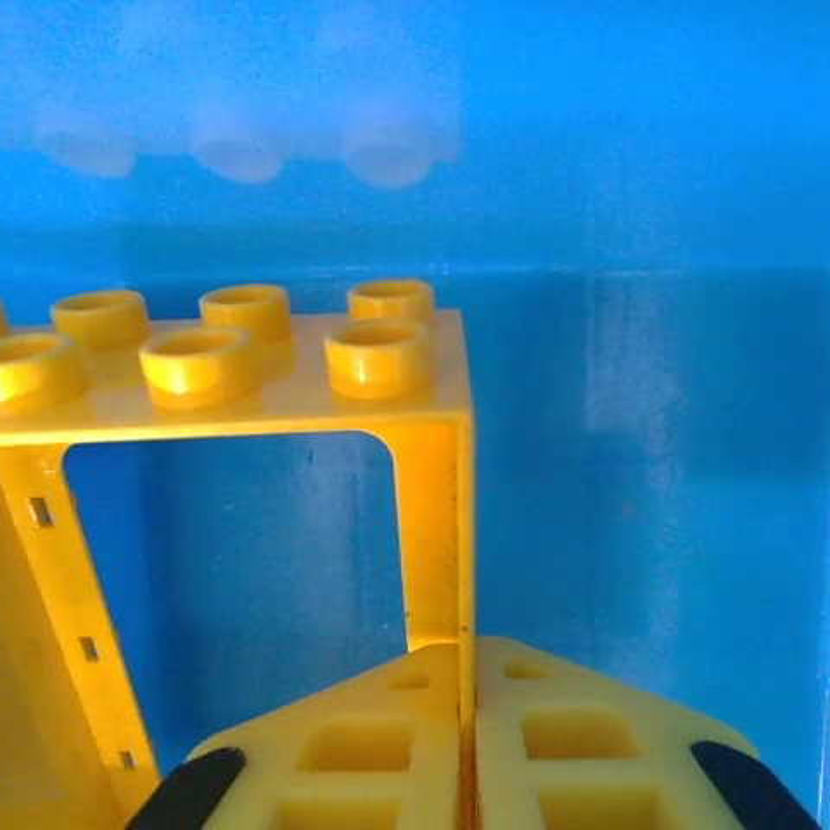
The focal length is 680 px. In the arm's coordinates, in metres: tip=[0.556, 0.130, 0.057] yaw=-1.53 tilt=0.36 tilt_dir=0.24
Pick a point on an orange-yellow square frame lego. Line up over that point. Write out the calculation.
Orange-yellow square frame lego: at (249, 391)
Spot straight below the gripper: (477, 593)
Error right in the picture: about -0.017 m
Error up in the picture: about 0.041 m
Picture right, in the arm's axes = (cos(yaw), sin(yaw)) = (cos(-1.53), sin(-1.53)) = (0.041, -0.999)
Picture up, in the arm's axes = (-sin(yaw), cos(yaw)) = (0.999, 0.041)
Move = error right * picture right + error up * picture up = -0.017 * (0.041, -0.999) + 0.041 * (0.999, 0.041) = (0.040, 0.019) m
Goal = tip + move = (0.556, 0.130) + (0.040, 0.019) = (0.596, 0.149) m
Length of the move = sqrt(0.040^2 + 0.019^2) = 0.044 m
Lined up before moving (within 0.02 m)? 0.044 >= 0.02, so no
